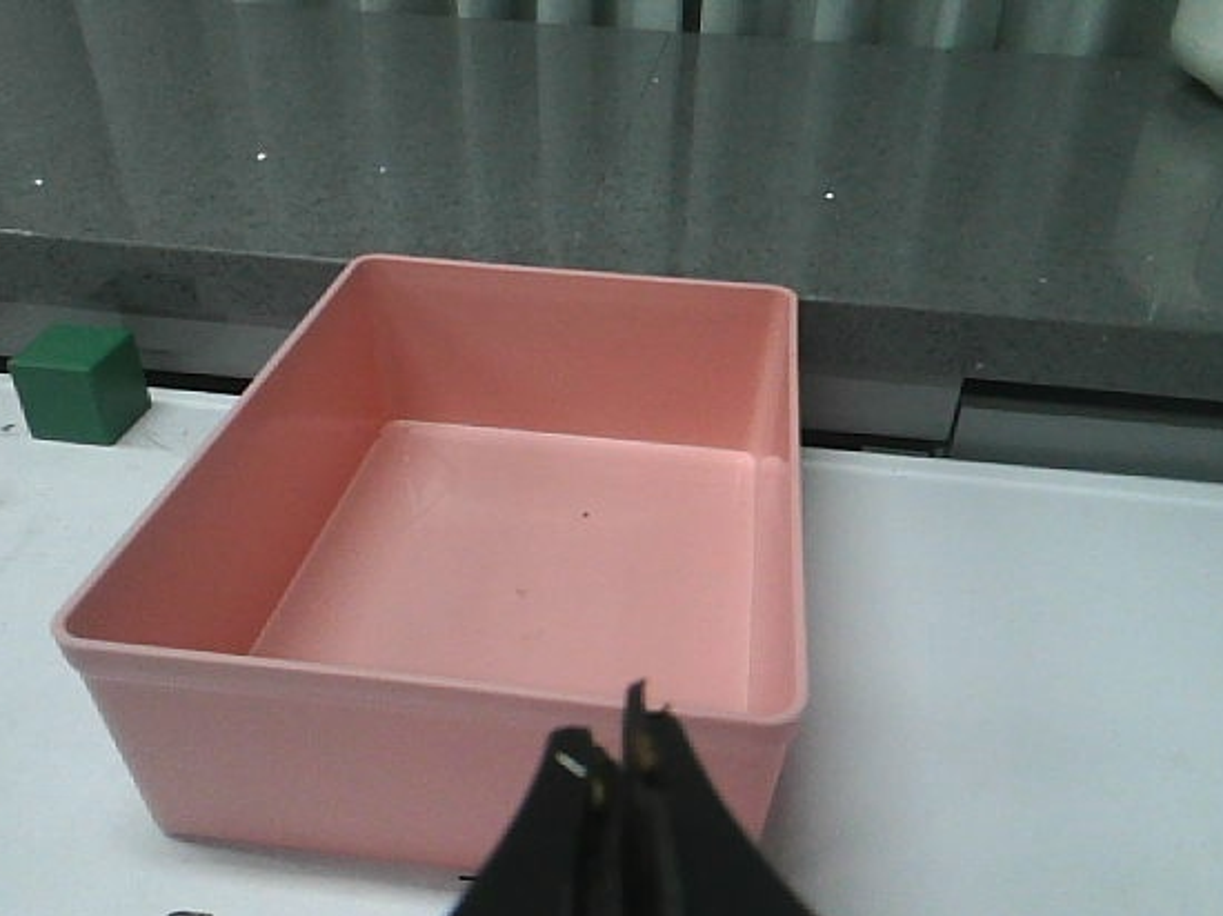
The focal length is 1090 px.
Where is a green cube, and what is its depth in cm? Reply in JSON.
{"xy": [78, 376], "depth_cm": 59.6}
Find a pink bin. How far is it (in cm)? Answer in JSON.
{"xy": [499, 494], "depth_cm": 58.7}
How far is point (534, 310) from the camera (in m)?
0.59
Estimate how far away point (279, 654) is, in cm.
48.3
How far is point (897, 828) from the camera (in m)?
0.42
